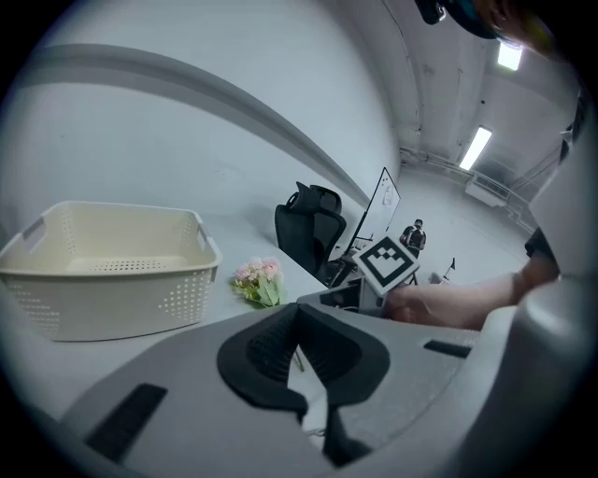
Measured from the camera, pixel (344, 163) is 1434 millimetres away.
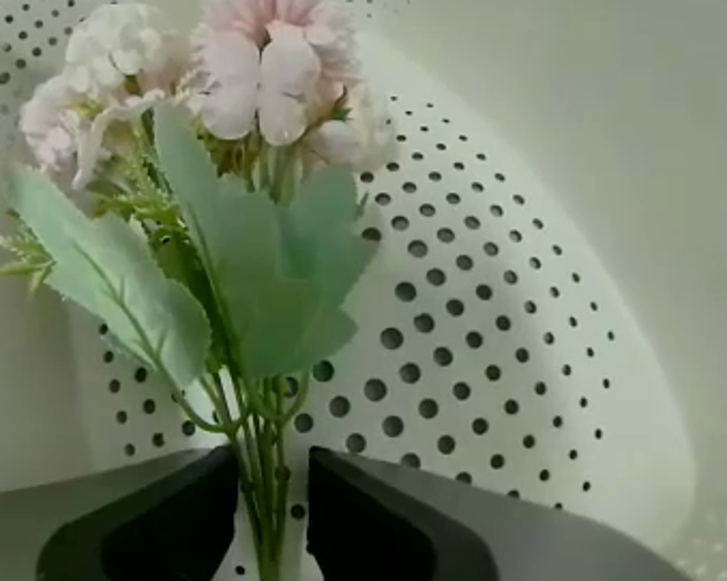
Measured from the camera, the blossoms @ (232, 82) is 98 millimetres away.
